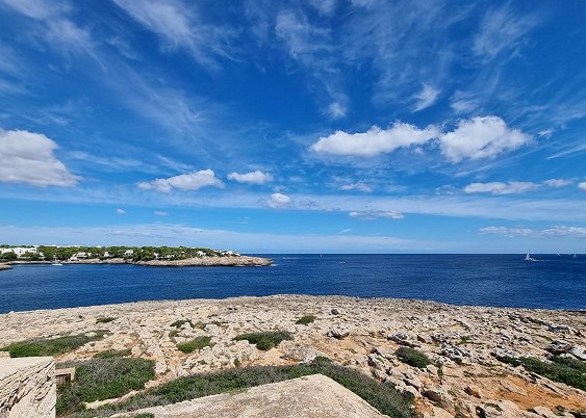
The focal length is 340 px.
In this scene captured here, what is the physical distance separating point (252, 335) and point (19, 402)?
16.6 m

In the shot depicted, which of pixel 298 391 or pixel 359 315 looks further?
pixel 359 315

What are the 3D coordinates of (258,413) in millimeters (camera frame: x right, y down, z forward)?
(-1152, 6799, 10570)

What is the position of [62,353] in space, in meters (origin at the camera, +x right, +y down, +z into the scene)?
(-15.00, 9.48, 20.29)

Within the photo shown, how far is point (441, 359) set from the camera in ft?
67.2

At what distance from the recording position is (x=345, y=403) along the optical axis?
11.4m

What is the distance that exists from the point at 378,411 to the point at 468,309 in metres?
38.7

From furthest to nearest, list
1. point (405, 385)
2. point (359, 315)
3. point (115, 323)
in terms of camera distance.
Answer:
point (359, 315) → point (115, 323) → point (405, 385)

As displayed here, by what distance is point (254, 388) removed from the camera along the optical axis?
12995mm

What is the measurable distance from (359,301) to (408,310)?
1093 cm

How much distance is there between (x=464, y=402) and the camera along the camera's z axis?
14772mm

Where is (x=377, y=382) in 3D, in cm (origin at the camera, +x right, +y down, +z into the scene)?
(410, 862, 1625)

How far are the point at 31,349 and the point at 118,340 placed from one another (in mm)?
5156

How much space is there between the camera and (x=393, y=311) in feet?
139

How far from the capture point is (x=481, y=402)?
15.0 metres

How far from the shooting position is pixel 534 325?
108 ft

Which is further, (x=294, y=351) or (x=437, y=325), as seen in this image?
(x=437, y=325)

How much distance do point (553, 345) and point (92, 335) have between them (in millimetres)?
34171

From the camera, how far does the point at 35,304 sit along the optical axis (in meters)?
53.3

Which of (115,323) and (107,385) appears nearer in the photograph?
(107,385)

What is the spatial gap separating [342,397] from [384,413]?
205 centimetres

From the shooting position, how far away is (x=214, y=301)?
2011 inches

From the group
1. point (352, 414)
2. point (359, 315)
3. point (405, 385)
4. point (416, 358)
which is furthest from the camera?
point (359, 315)
